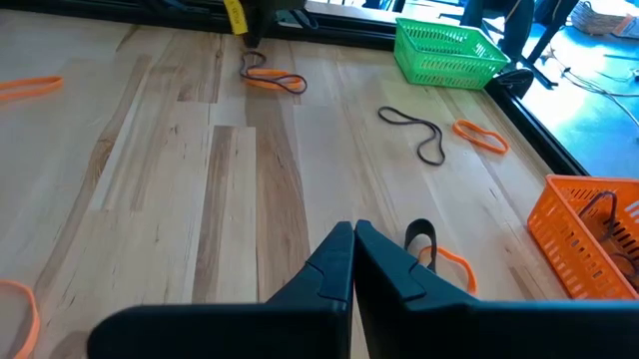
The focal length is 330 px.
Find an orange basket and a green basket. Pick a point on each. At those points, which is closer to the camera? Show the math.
Orange basket: at (586, 268), depth ~ 26.0 cm
Green basket: at (446, 55), depth ~ 44.7 cm
Compare the depths: 26.0 < 44.7
Closer: orange basket
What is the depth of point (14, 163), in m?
0.269
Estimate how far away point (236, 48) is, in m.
0.467
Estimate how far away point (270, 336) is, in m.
0.034
